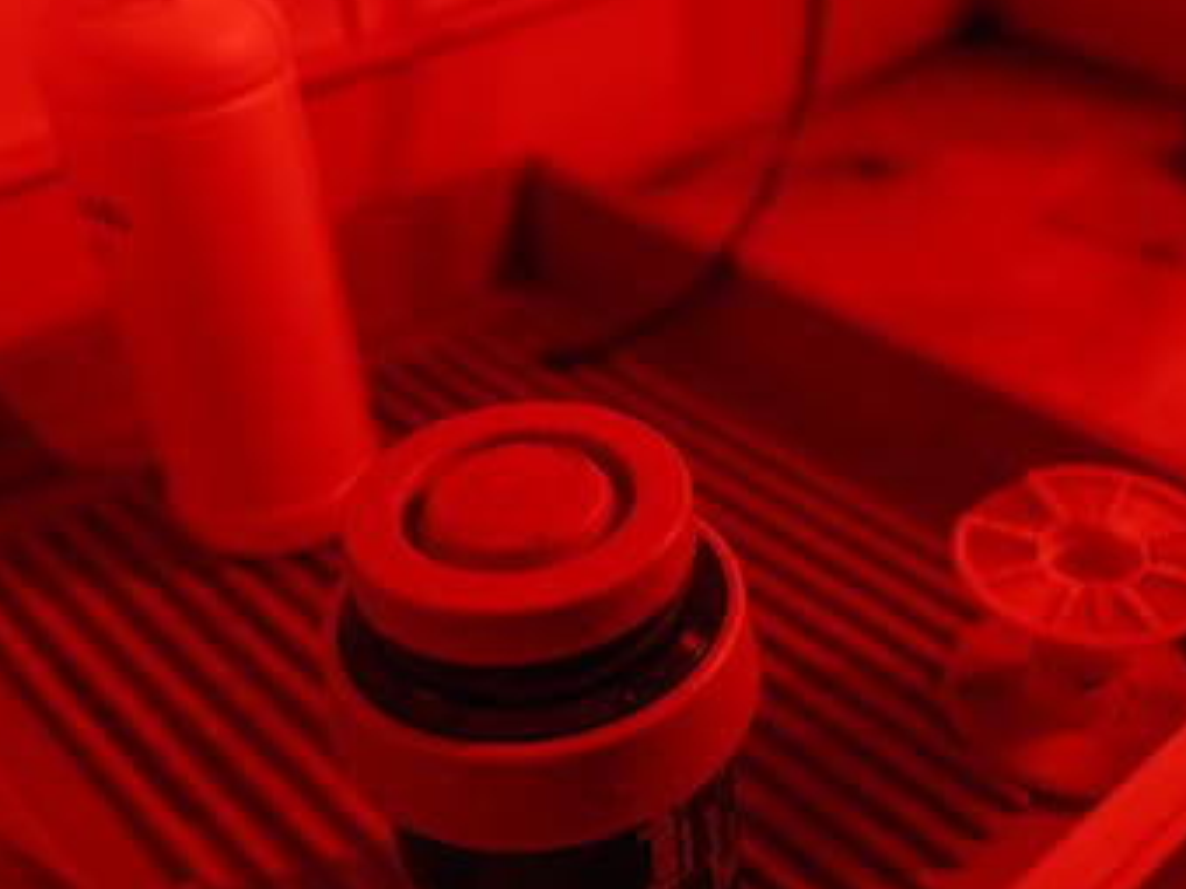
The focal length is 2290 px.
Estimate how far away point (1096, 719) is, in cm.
66.6
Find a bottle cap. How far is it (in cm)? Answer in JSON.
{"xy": [519, 533], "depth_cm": 52.0}
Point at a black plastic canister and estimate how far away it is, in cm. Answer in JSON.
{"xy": [547, 712], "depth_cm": 52.2}
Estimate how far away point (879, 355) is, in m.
0.762
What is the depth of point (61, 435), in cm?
77.5
